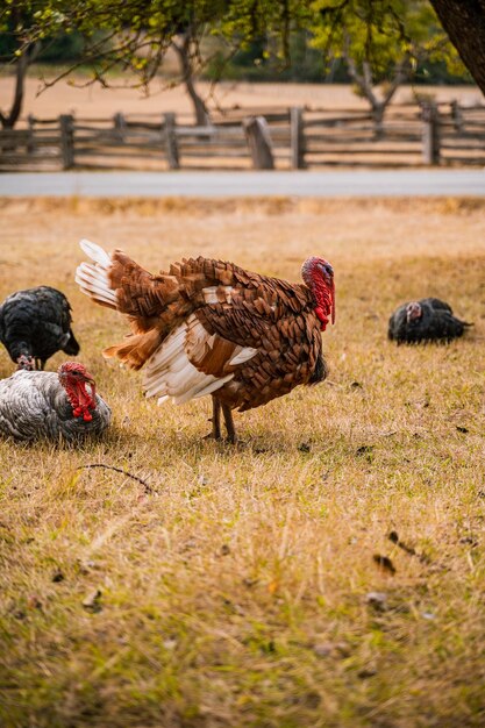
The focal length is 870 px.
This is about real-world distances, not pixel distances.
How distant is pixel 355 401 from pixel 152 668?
3.56 meters

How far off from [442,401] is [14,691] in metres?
4.10

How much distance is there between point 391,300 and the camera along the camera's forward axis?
10.2 meters

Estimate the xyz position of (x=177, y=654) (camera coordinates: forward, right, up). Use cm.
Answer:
(314, -23, -104)

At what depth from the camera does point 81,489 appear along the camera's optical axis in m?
4.60

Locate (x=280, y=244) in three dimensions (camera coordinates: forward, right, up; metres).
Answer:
(14.89, 0.65, 2.03)

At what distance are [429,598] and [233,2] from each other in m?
8.38

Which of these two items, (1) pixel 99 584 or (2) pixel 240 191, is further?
(2) pixel 240 191

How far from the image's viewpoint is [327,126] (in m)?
29.2

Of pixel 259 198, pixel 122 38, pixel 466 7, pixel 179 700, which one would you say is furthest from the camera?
pixel 259 198

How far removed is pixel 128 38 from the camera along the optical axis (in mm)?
9648

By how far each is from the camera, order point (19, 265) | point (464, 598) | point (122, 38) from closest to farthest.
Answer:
point (464, 598) → point (122, 38) → point (19, 265)

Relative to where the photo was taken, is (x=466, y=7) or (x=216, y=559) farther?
(x=466, y=7)

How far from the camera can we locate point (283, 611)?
334 centimetres

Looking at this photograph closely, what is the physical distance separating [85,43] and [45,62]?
38220 mm

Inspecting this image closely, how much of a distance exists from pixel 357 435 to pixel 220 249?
9.08 meters

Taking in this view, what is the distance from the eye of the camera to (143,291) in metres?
5.01

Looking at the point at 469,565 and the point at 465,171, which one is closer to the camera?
the point at 469,565

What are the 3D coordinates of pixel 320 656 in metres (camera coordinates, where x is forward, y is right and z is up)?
(3.11, 0.28, -1.04)

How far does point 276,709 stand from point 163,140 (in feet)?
86.5

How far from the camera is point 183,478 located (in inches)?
187

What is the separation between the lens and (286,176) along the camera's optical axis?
80.3 feet

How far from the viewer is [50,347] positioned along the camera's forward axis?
672 centimetres
